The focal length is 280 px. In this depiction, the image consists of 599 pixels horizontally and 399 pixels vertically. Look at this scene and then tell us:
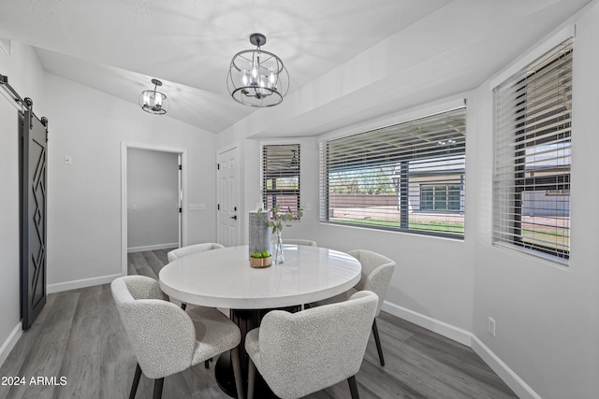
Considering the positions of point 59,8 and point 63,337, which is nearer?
point 59,8

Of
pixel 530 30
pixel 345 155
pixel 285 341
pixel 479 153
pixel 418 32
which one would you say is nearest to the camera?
pixel 285 341

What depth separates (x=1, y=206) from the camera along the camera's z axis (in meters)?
1.99

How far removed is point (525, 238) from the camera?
70.5 inches

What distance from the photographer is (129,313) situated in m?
1.19

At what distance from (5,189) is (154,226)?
163 inches

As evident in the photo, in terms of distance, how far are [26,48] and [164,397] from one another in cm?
348

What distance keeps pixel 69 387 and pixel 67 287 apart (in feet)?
8.04

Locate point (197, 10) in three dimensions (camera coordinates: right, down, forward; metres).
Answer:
(-0.65, -1.21, 1.78)

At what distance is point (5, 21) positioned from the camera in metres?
1.97

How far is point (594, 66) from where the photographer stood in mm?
1260

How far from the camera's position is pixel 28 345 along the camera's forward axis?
2.21m

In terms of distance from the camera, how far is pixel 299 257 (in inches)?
83.2

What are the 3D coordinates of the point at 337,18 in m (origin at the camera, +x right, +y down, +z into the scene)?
(0.24, -1.17, 1.79)

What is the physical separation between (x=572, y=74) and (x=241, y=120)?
347 centimetres

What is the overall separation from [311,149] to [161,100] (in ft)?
6.28

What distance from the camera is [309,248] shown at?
2457mm

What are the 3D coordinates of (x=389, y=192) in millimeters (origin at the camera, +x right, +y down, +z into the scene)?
(957, -79, 2949)

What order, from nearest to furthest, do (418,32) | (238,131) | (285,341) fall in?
(285,341) < (418,32) < (238,131)

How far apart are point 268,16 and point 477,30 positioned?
4.06 ft

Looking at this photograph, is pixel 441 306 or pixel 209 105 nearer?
pixel 441 306

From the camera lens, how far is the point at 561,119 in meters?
1.51

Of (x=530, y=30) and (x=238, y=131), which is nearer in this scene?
(x=530, y=30)
